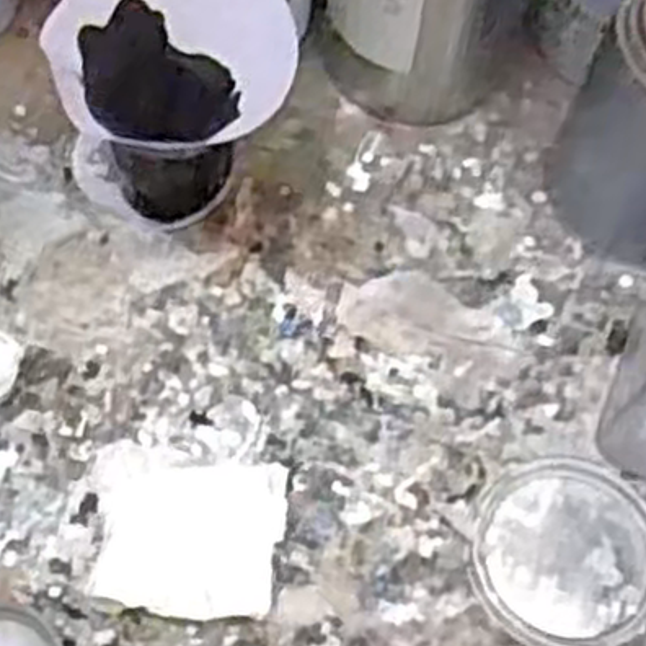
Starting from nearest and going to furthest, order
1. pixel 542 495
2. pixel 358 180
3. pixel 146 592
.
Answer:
pixel 146 592, pixel 542 495, pixel 358 180

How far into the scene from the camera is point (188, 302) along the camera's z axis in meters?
0.627

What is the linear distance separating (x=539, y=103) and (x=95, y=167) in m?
0.258

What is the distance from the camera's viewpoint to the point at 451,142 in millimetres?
685

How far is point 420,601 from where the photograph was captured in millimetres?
566

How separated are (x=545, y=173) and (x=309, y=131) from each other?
0.134 m

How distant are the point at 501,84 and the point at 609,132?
3.32 inches

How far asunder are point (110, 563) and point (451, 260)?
0.821ft

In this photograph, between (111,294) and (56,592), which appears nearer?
(56,592)

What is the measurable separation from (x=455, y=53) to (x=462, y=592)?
28.9 cm

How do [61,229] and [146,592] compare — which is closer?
[146,592]

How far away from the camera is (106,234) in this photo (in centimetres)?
63.8

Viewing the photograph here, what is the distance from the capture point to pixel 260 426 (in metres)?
0.600

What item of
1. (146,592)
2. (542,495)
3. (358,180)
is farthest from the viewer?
(358,180)

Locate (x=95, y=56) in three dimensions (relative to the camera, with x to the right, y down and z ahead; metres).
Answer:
(-0.111, -0.131, 0.585)

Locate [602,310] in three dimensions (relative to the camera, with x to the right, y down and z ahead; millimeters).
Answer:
(147, -6, 652)

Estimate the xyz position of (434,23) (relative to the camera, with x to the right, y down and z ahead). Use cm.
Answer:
(5.8, -15.7, 64.6)

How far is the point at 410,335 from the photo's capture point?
2.059 feet

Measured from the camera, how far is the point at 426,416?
61.2 centimetres

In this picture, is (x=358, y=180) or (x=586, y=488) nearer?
(x=586, y=488)

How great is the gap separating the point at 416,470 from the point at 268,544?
92 millimetres

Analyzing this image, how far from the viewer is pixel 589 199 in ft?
2.178

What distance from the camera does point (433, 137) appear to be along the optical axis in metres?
0.684
